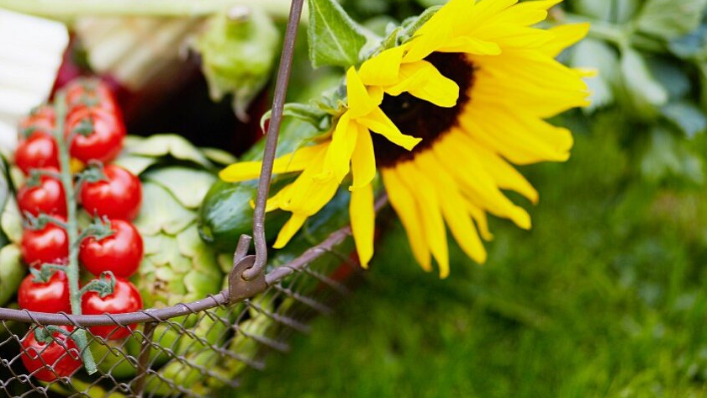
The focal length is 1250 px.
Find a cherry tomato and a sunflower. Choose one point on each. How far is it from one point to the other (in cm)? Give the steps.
Cherry tomato: pixel (113, 251), depth: about 57.5 cm
Sunflower: pixel (442, 127), depth: about 61.9 cm
Offset in the image plane: about 16.7 cm
Depth offset = 61.9 - 57.5 = 4.4 cm
Total distance = sqrt(offset in the image plane^2 + depth offset^2) = sqrt(16.7^2 + 4.4^2) = 17.3 cm
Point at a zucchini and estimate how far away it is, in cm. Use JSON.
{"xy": [240, 195], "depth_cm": 60.3}
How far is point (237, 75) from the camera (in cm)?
70.3
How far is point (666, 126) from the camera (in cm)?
73.0
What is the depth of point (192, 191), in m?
0.634
